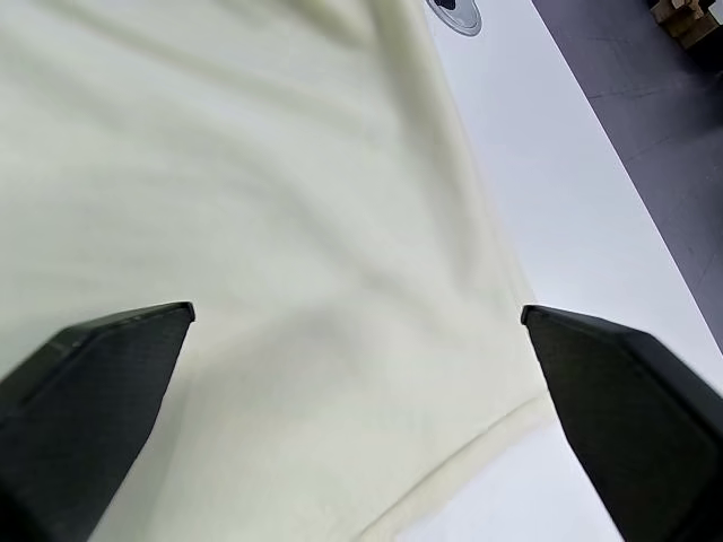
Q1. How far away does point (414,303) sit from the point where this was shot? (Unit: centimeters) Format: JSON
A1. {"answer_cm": 15.7}

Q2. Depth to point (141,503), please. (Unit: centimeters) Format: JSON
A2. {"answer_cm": 9.0}

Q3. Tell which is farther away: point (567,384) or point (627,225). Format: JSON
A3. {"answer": "point (627,225)"}

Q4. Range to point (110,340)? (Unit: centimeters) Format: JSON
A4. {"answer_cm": 6.4}

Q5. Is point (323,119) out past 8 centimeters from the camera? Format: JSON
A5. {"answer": true}

